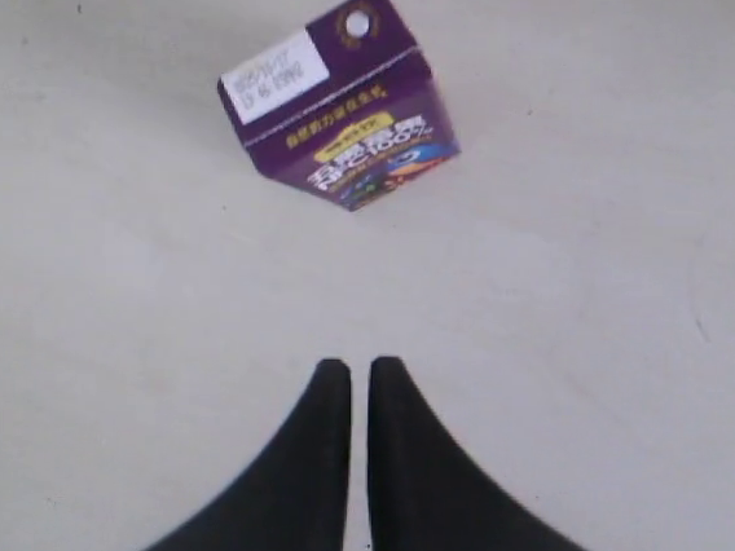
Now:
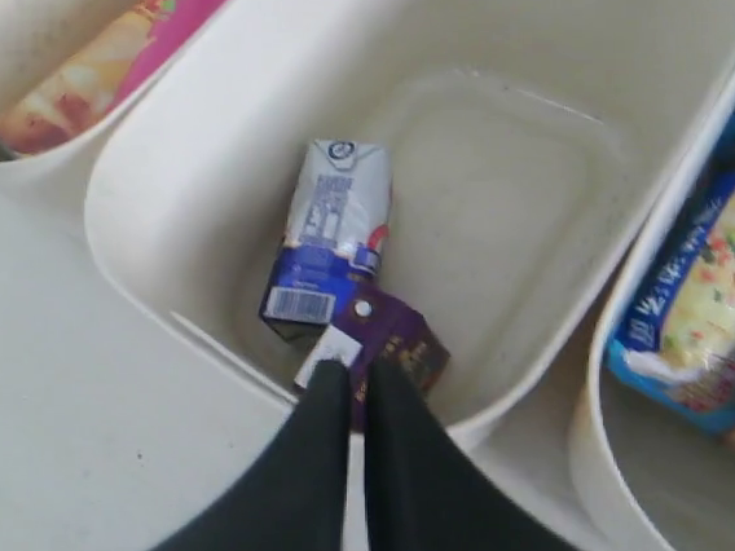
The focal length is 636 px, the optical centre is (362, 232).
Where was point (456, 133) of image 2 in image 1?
out of view
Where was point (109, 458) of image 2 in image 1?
[45, 14]
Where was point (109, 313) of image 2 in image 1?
out of view
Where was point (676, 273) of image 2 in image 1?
out of view
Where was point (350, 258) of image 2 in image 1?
out of view
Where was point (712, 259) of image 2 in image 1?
out of view
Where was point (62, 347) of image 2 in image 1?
out of view
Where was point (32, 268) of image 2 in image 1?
out of view
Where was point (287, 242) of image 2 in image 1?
out of view
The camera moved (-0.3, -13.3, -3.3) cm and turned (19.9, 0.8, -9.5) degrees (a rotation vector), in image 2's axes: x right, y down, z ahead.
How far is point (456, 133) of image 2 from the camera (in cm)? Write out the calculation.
In image 1: out of view, so can't triangulate
Depth by eye ≈ 37.9 cm
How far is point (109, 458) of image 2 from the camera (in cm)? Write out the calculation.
In image 1: (45, 14)
Lens distortion: small
Corrected for the turn = (45, 14) rotated by (-19.9, -0.8, 9.5) degrees = (76, 195)
Shift in y = 195 − 458 = -263 px
Pixels from centre = 195 − 232 = -37 px
Depth = (focal length × move down − pixels from centre × move ahead) ÷ shift = (636 × (-13.3) − (-37) × (-3.3)) ÷ (-263) = (-8458.8 − 122.1) ÷ (-263) = -8580.9 ÷ (-263) = 32.6 cm
